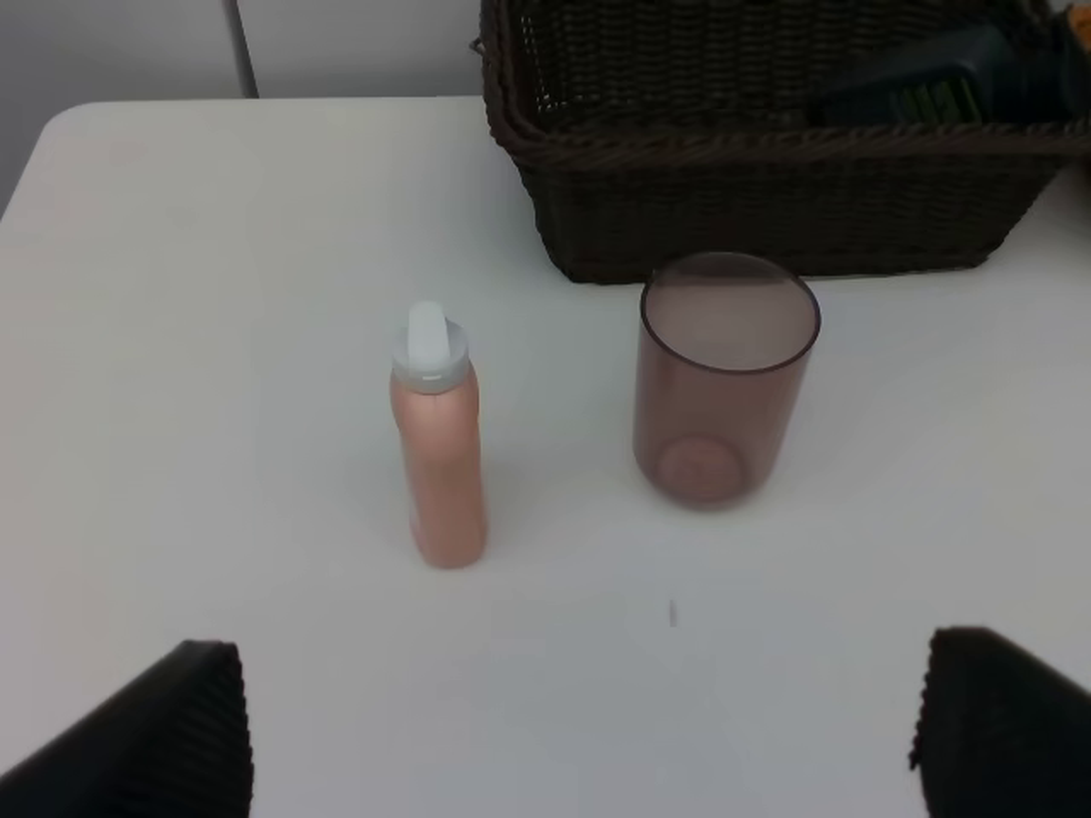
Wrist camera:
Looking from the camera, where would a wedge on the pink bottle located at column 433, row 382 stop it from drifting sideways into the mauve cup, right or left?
Right.
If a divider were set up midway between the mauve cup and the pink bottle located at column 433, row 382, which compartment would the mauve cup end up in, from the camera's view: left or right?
Right.
